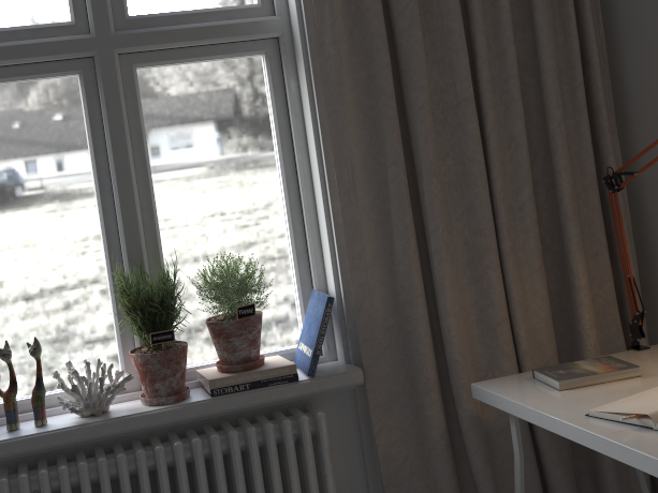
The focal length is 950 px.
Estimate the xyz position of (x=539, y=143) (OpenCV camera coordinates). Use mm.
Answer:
(596, -296, 2736)

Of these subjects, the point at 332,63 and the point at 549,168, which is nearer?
the point at 332,63

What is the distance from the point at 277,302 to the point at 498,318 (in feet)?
2.01

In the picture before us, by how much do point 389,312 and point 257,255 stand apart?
1.33 ft

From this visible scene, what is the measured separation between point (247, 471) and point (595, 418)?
938 mm

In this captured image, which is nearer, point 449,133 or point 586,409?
point 586,409

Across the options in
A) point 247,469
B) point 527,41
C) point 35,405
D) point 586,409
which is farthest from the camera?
point 527,41

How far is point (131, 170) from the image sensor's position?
2.52 meters

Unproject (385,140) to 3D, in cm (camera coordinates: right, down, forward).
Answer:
(15, -28, 253)

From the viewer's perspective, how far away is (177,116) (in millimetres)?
2602

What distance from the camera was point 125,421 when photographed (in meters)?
2.39

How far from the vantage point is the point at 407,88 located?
253 centimetres

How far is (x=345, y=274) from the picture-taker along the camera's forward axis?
263cm

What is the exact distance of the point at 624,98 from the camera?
278 cm

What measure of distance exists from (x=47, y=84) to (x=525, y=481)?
1678 millimetres

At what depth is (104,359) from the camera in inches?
101

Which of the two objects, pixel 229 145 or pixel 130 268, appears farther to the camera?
pixel 229 145

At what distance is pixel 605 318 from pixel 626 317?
0.07 meters

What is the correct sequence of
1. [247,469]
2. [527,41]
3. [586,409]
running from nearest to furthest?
[586,409] → [247,469] → [527,41]

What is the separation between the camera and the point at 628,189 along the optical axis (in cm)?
284

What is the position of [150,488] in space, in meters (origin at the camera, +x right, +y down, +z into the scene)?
(-0.47, 0.63, 2.51)

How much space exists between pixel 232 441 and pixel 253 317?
318mm

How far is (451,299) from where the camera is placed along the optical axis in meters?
2.56
